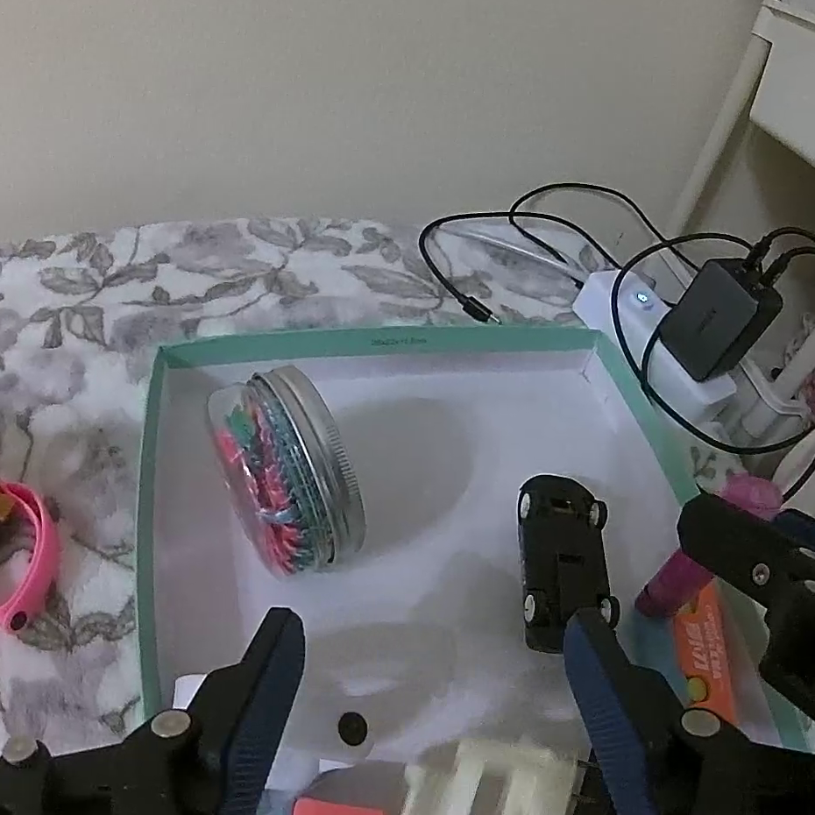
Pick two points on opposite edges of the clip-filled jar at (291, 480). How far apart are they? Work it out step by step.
Real size ≈ 6.7 cm
Endpoints: (251, 375), (325, 569)
Size in pixels = √((325 - 251)² + (569 - 375)²) = 208 px
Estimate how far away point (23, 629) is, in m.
0.16
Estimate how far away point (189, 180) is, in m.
0.33
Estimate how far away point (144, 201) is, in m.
0.33
